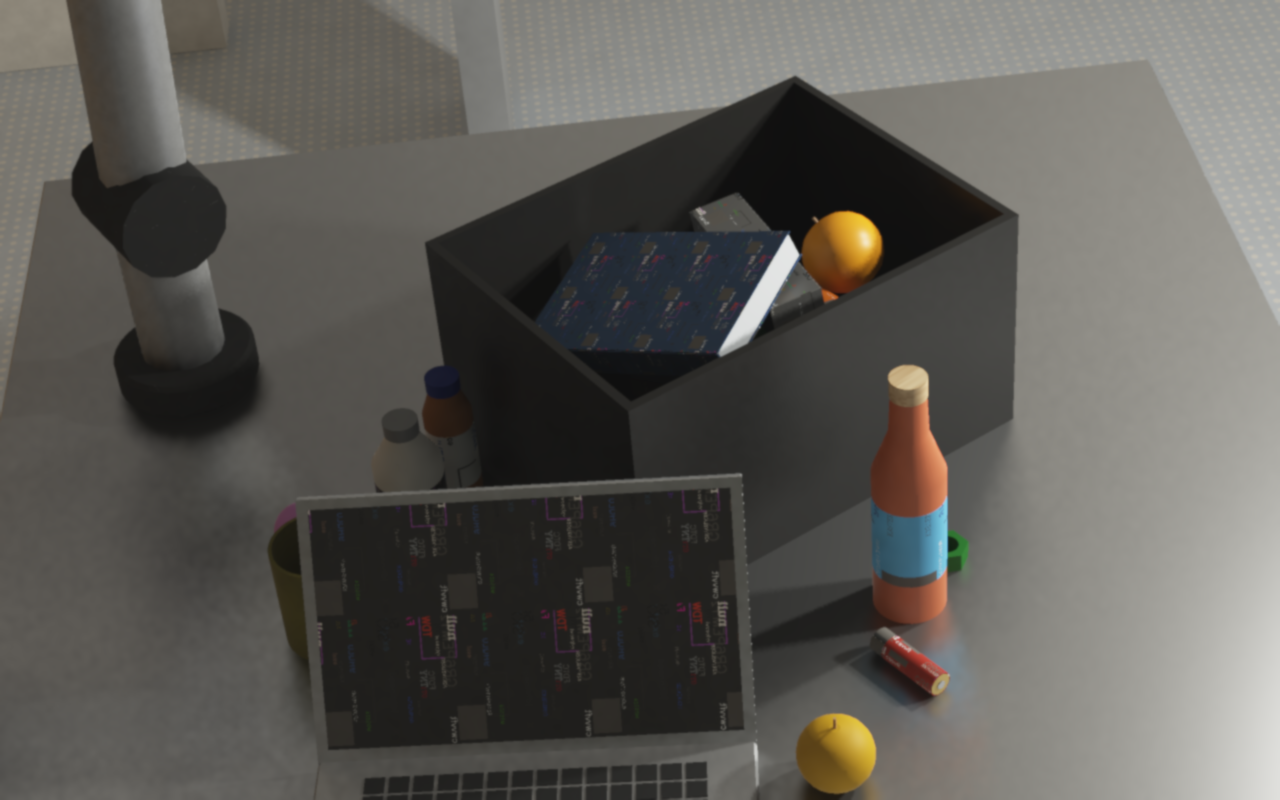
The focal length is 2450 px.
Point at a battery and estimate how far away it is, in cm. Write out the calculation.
Position in the image: (909, 661)
Edge pixels: (874, 634), (945, 687)
Apparent size = √((945 - 874)² + (687 - 634)²) = 89 px
Actual size ≈ 7.3 cm
Distance from the camera = focal length × actual size / apparent size = 2450 × 7.3 / 89 = 201.0 cm
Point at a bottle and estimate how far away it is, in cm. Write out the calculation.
Position in the image: (909, 507)
Edge pixels: (871, 494), (946, 494)
Apparent size = 946 - 871 = 75 px
Actual size ≈ 5.8 cm
Distance from the camera = focal length × actual size / apparent size = 2450 × 5.8 / 75 = 189.5 cm
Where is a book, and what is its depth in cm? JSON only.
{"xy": [667, 298], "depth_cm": 203.7}
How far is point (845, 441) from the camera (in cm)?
205.4
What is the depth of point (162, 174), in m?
2.137
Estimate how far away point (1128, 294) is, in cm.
231.1
